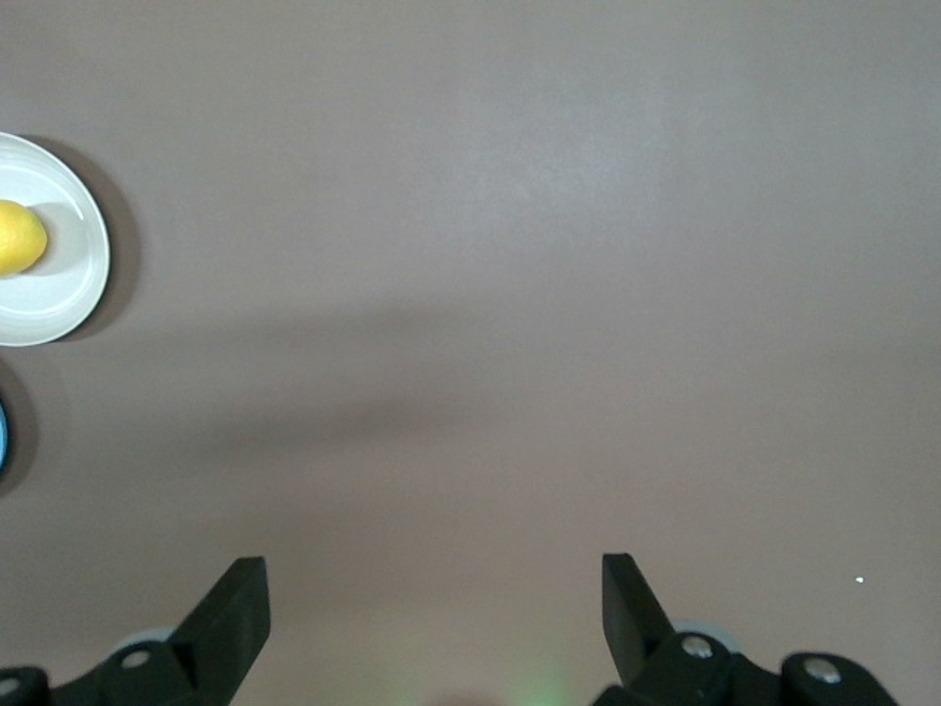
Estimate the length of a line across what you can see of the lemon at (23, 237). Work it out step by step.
Physical size ≈ 5.9 cm
Endpoints: (23, 206), (23, 269)
Size in pixels = 269 − 206 = 63 px
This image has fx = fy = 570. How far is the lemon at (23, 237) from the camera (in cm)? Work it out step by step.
Depth = focal length × physical size ÷ size in pixels = 570 × 5.9 ÷ 63 = 53.4 cm
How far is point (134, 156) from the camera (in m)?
0.545
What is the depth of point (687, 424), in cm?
61.2
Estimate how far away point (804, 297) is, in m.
0.584
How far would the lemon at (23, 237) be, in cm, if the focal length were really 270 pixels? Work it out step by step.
Depth = focal length × physical size ÷ size in pixels = 270 × 5.9 ÷ 63 = 25.3 cm
